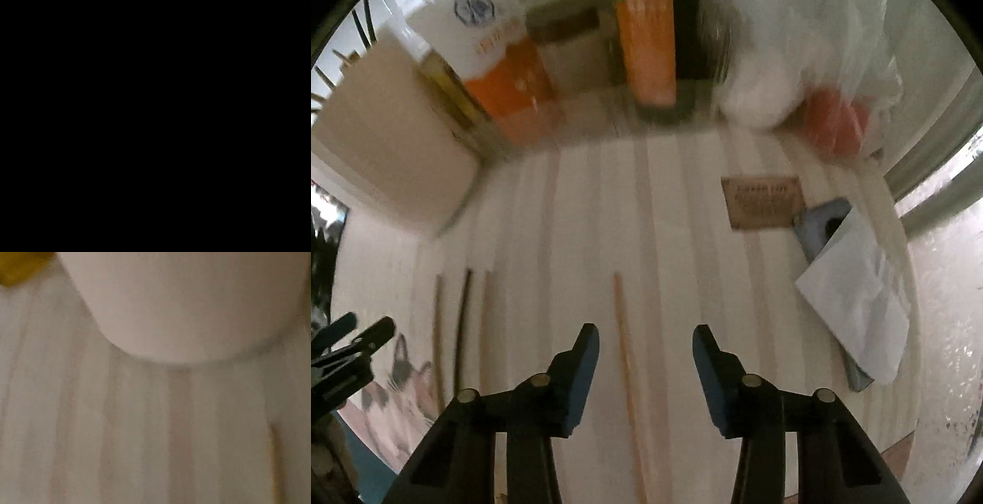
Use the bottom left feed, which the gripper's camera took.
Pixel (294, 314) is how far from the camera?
around 17.3 cm
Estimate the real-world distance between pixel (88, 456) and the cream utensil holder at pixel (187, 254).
around 13.2 cm
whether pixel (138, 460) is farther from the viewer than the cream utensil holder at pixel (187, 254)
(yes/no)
yes
